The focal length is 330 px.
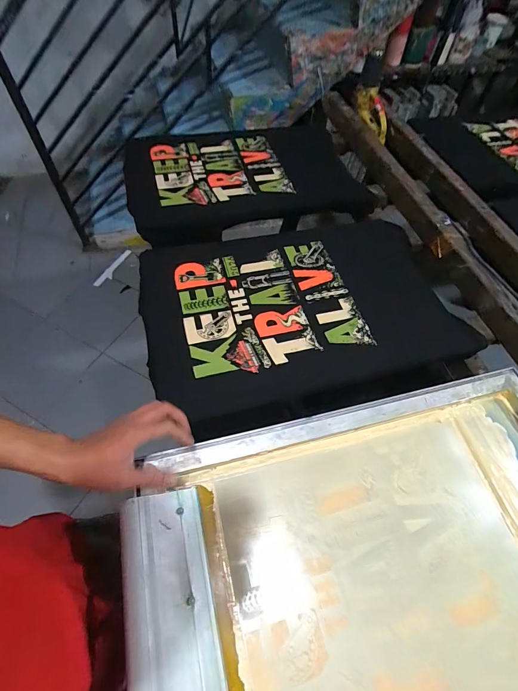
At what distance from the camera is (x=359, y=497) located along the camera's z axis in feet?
1.607

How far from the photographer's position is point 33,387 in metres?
1.592

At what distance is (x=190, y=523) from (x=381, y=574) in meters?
0.259

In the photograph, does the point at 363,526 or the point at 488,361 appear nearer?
the point at 363,526

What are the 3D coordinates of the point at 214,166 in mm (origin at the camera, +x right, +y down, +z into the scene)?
(-123, -494, 919)

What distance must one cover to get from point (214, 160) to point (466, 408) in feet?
2.877

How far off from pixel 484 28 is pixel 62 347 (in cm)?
295.3

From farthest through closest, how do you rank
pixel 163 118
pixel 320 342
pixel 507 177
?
1. pixel 163 118
2. pixel 507 177
3. pixel 320 342

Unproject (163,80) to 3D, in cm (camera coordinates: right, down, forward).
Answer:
(-47.7, -132.7, 167.2)

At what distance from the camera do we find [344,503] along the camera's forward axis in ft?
1.588

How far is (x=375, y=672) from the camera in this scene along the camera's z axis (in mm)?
388

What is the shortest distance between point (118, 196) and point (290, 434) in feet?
7.266

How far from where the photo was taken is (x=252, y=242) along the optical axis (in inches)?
30.18

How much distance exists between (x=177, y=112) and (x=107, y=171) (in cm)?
61.2

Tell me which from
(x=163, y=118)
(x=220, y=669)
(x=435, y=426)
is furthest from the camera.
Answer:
(x=163, y=118)

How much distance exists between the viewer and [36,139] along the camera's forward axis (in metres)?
1.598

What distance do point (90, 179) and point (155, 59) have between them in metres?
1.082

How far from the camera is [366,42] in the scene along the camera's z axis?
149.0 cm

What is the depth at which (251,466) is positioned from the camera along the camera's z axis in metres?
0.506

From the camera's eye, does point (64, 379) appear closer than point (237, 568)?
No

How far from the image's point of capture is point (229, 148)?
96.9cm

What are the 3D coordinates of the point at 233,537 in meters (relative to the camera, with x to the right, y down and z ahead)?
(-0.034, 0.259, 0.449)

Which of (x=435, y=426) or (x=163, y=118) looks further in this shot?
(x=163, y=118)
